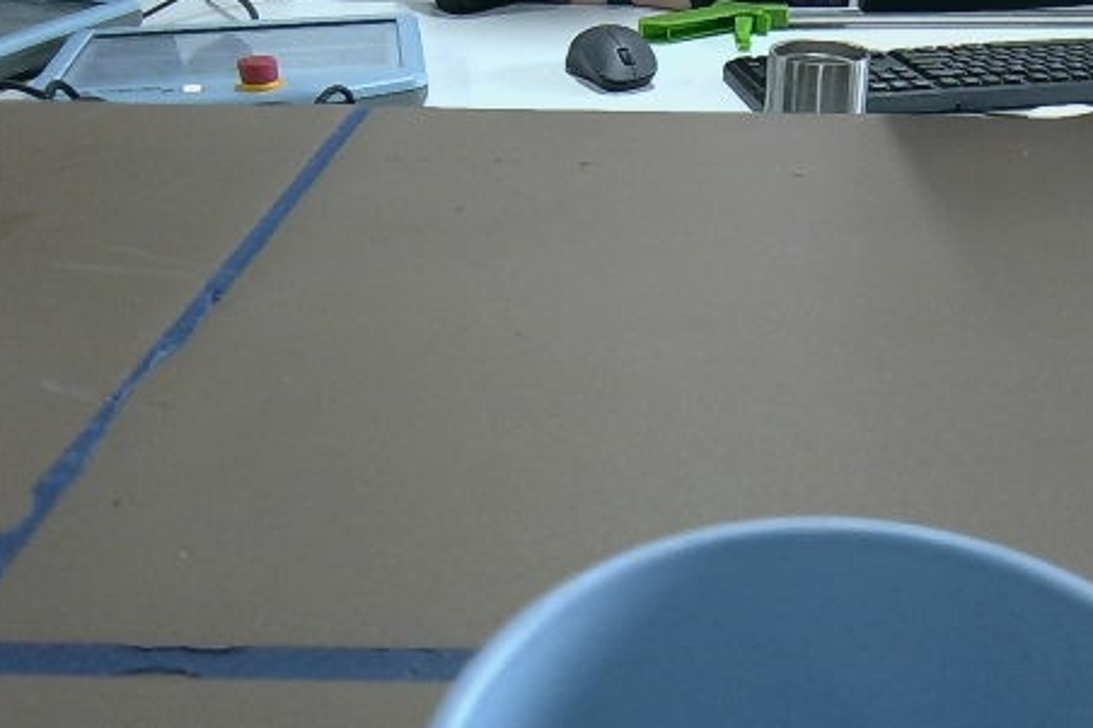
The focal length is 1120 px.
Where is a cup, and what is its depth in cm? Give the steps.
Position in the image: (811, 73)
Endpoints: (767, 76), (866, 76)
Apparent size = 866 - 767 = 99 px
Actual size ≈ 5.5 cm
Depth = focal length × actual size / apparent size = 1120 × 5.5 / 99 = 62.2 cm
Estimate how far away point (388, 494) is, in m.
0.31
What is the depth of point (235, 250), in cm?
44.4
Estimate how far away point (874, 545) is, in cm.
17.1
